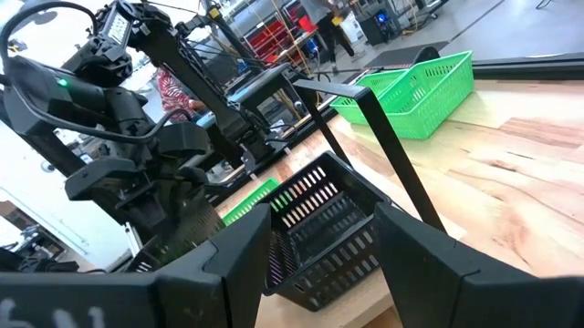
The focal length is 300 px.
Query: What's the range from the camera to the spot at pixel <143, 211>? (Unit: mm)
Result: 329 millimeters, roughly.
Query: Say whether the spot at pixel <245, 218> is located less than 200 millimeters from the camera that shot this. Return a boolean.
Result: True
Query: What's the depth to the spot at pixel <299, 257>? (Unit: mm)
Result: Its depth is about 329 millimeters.
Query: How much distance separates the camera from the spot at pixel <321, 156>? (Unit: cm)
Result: Maybe 34.8 centimeters.
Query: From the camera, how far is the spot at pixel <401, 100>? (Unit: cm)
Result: Close to 57.3 centimeters.
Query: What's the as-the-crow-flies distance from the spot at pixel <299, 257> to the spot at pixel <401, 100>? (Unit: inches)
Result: Close to 15.4 inches.
